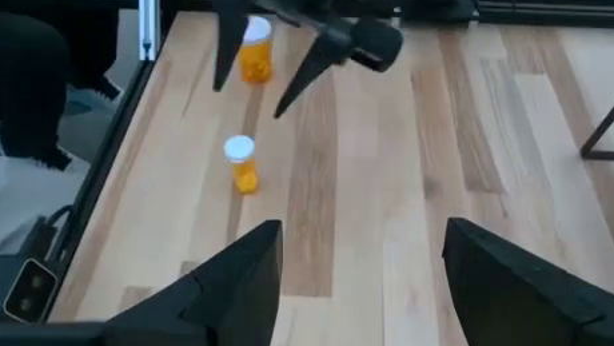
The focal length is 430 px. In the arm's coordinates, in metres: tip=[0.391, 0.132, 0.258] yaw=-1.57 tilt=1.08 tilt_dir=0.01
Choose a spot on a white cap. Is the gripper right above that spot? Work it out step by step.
White cap: at (240, 143)
Spot straight below the gripper: below the image
Offset right in the image: about -0.090 m
Offset up in the image: about 0.212 m
Image right, in the arm's axes = (cos(yaw), sin(yaw)) = (cos(-1.57), sin(-1.57)) = (0.001, -1.000)
Image up, in the arm's axes = (-sin(yaw), cos(yaw)) = (1.000, 0.001)
Move = offset right * image right + offset up * image up = -0.090 * (0.001, -1.000) + 0.212 * (1.000, 0.001) = (0.212, 0.090) m
New position = tip + move = (0.391, 0.132) + (0.212, 0.090) = (0.603, 0.222) m
Length of the move = sqrt(0.212^2 + 0.090^2) = 0.230 m
Lined up (within 0.02 m)? 0.230 >= 0.02, so no
